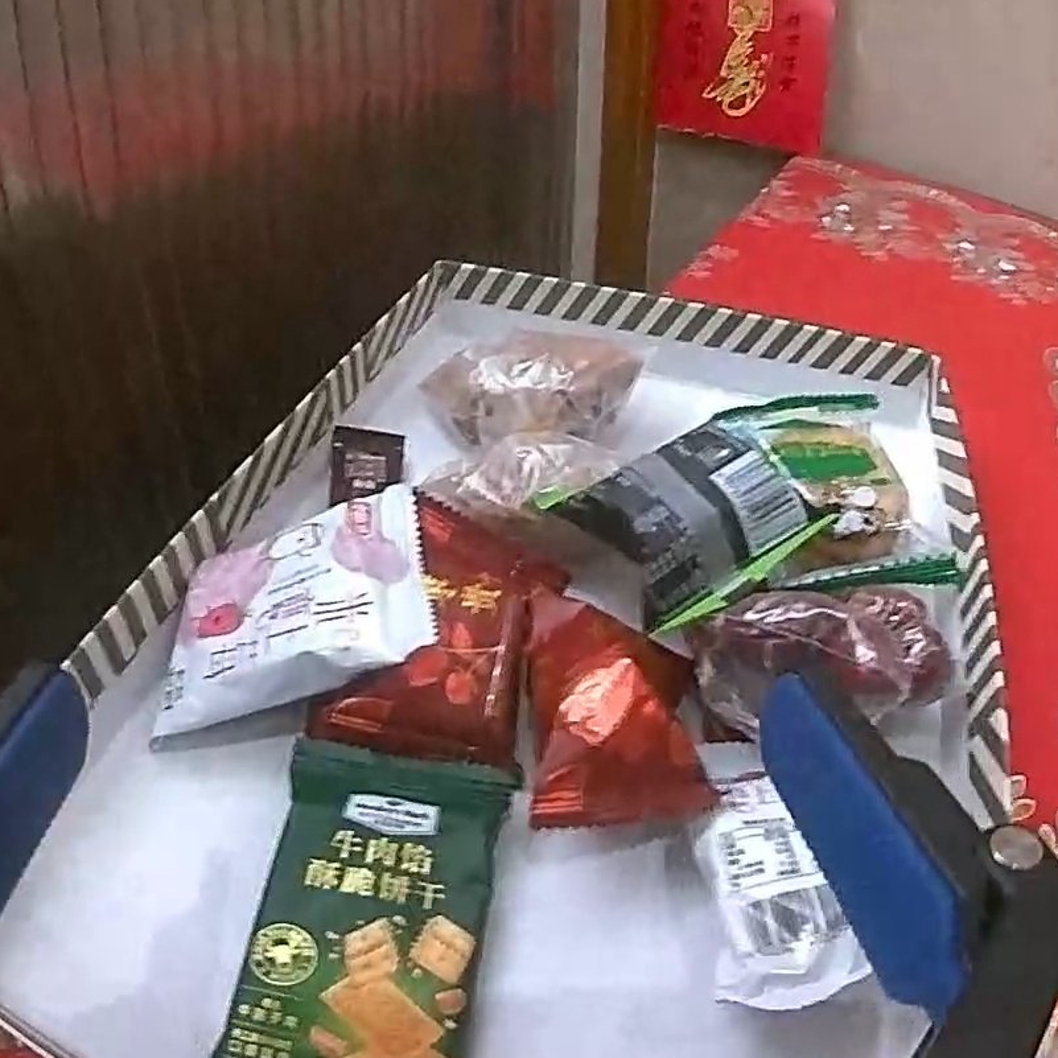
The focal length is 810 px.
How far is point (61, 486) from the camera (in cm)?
38.6
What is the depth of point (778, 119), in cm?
66.8
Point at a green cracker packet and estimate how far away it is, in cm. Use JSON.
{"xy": [348, 1025], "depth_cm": 12.9}
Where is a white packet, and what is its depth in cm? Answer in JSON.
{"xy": [296, 613], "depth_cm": 19.2}
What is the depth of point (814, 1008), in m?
0.128
